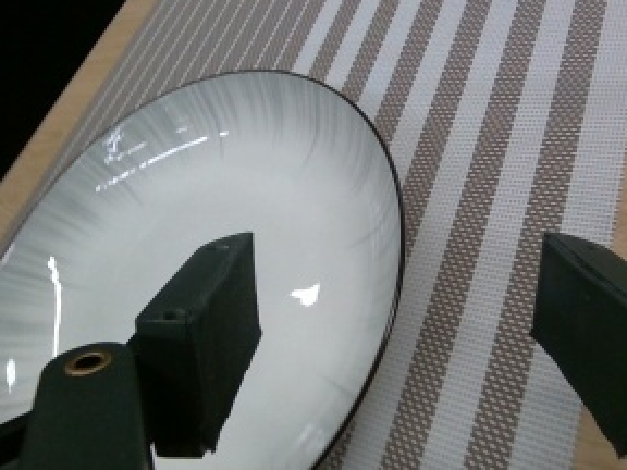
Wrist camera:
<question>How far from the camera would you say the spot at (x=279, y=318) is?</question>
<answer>The camera is 17.3 cm from the spot at (x=279, y=318).</answer>
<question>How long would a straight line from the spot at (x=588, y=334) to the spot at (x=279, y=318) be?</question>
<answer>They're about 11.4 cm apart.</answer>
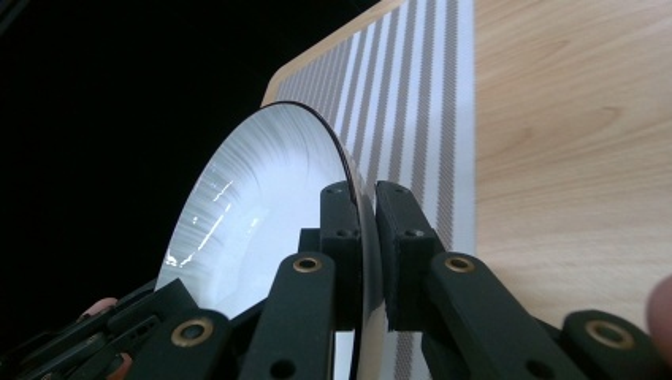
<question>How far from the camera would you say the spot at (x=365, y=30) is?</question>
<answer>The camera is 41.0 cm from the spot at (x=365, y=30).</answer>
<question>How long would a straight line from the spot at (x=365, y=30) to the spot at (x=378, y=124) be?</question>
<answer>They're about 16.0 cm apart.</answer>
